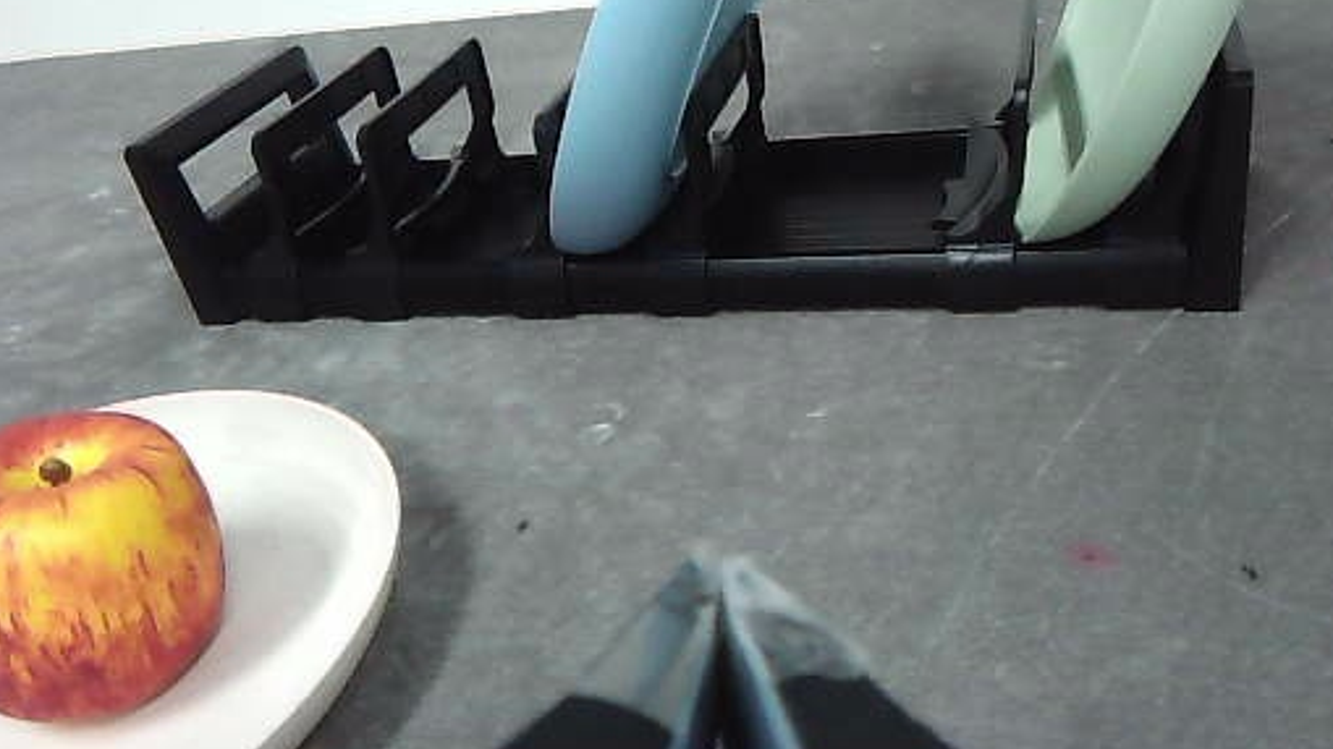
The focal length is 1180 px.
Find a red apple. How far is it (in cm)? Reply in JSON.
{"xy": [64, 551], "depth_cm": 27.6}
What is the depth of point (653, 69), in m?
0.365
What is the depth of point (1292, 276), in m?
0.396
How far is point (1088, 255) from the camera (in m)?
0.393
